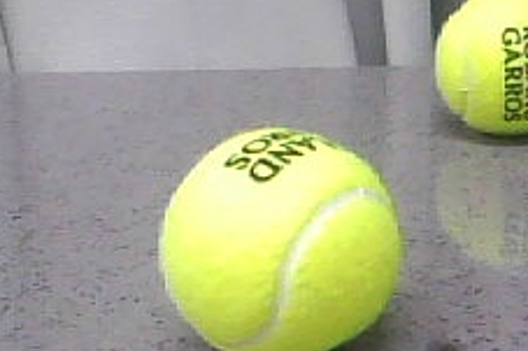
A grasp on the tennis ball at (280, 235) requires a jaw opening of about 0.07 metres.
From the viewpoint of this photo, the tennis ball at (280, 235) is 0.30 metres away.
